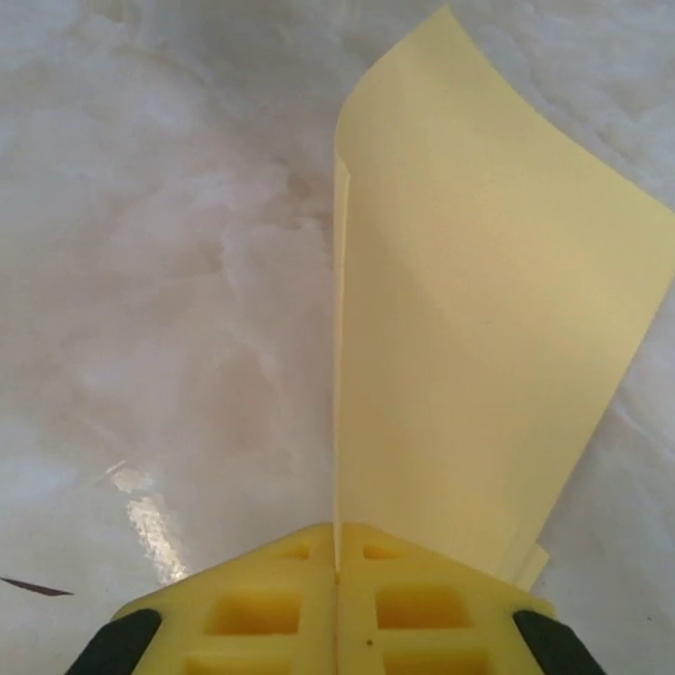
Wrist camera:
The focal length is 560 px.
Input: Tell me which way, left or right, the TCP should go for the folded sheet at <478, 353>.
Output: right
Input: How far must the end effector move forward until its tips are level with the folded sheet at <478, 353>?
Output: ~2.4 inches
